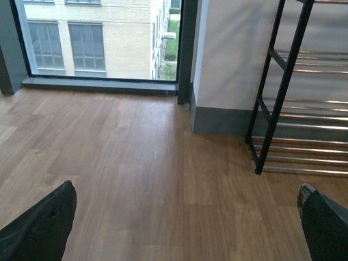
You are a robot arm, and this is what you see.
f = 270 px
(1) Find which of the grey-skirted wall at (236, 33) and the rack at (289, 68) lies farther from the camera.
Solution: the grey-skirted wall
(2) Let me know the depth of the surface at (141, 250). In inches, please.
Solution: about 24.9 in
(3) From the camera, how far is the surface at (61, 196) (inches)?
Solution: about 3.4 in
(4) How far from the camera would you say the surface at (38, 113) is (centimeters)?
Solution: about 117.9 cm
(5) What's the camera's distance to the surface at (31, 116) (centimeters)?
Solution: about 115.4 cm
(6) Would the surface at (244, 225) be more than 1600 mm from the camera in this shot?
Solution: no
